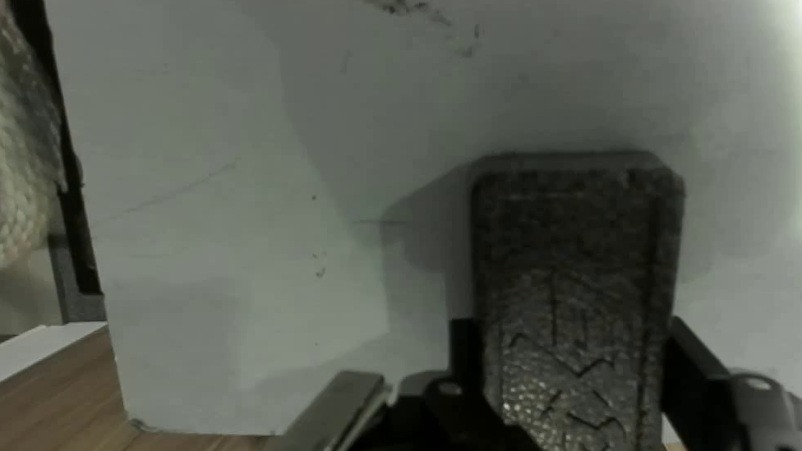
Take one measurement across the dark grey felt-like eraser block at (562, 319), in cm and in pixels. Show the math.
Actual size ≈ 4.5 cm
Endpoints: (478, 321), (669, 318)
Size in the image = √((669 - 478)² + (321 - 318)²) = 191 px
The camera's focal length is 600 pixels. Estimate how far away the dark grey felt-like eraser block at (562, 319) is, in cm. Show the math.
Distance = focal length × actual size / size in the image = 600 × 4.5 / 191 = 14.1 cm
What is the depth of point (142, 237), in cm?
18.0
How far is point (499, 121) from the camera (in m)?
0.163
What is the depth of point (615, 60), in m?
0.157
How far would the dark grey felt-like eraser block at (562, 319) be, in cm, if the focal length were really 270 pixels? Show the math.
Distance = focal length × actual size / size in the image = 270 × 4.5 / 191 = 6.4 cm
